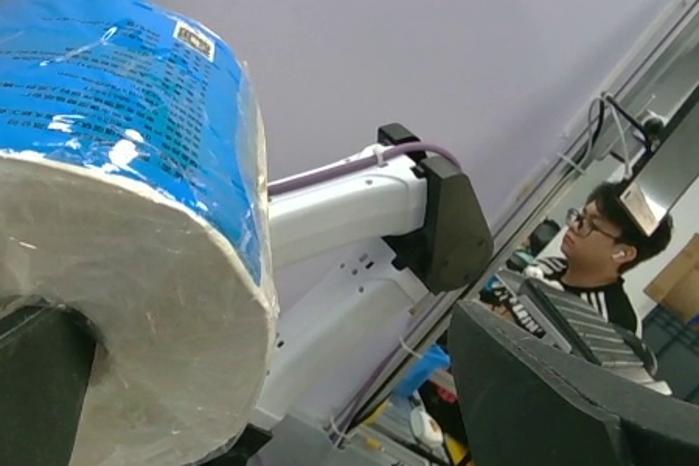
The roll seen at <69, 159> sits 0.062 m from the gripper's fingertips.
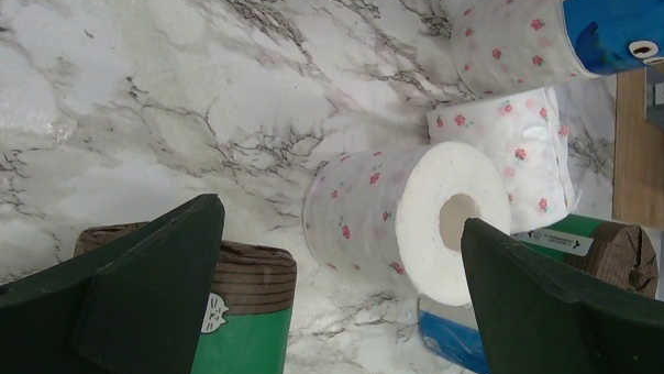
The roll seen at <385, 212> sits 0.115 m from the gripper's fingertips.
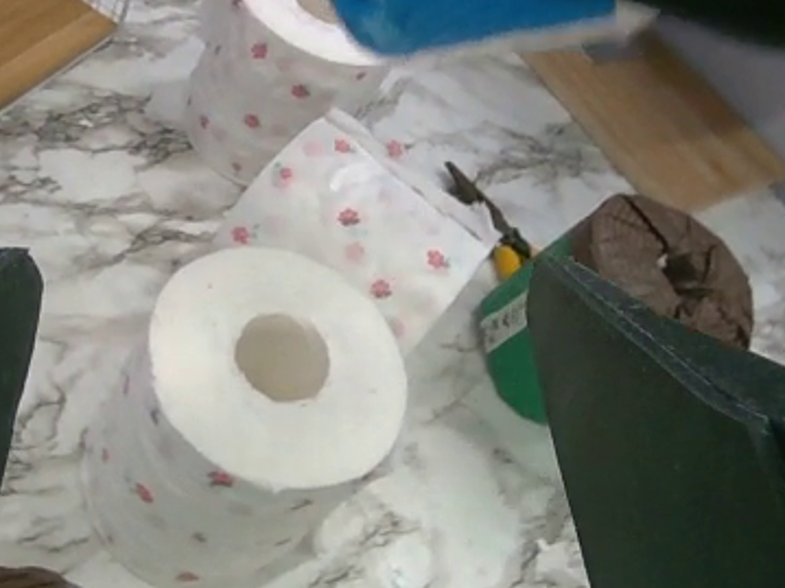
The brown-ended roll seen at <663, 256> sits 0.383 m from the gripper's fingertips.
